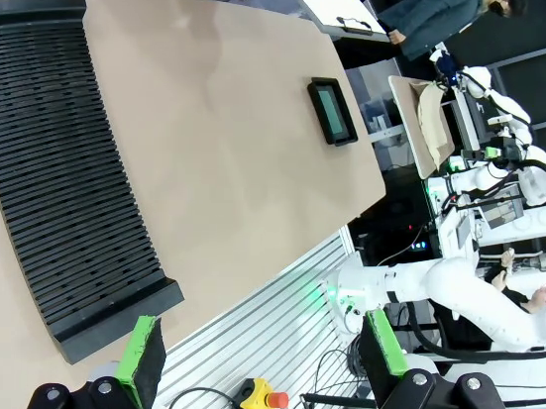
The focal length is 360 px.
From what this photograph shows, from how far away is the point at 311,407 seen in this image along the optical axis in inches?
34.70

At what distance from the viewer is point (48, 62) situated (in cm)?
39.6

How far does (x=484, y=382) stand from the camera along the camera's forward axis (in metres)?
0.09

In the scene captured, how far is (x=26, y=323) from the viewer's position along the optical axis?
0.33 meters

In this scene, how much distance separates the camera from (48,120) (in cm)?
39.0

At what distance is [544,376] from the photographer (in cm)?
219.6

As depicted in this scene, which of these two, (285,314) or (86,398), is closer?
(86,398)

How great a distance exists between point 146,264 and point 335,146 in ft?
2.08

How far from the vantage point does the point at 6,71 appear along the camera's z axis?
0.35 metres

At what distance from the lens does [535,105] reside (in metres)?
3.62

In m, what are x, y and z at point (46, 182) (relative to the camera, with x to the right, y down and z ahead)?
(-0.276, -0.030, 0.378)

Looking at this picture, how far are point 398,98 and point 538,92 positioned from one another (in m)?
3.23

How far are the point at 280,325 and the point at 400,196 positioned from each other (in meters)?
1.49

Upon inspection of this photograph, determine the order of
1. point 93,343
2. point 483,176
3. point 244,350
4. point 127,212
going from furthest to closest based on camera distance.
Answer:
point 483,176 > point 244,350 > point 127,212 > point 93,343

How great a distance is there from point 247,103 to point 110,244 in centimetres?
41.7

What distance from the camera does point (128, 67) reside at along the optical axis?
0.52 metres

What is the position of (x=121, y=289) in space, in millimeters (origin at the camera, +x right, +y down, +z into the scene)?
(-194, 108, 422)

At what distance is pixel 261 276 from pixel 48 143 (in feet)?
1.39

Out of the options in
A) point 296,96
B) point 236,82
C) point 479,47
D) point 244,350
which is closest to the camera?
point 236,82

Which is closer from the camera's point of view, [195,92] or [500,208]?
[195,92]

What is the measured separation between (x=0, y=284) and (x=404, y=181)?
2055mm

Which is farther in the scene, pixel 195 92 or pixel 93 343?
pixel 195 92

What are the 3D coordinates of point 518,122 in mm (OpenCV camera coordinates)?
(686, -237, 823)
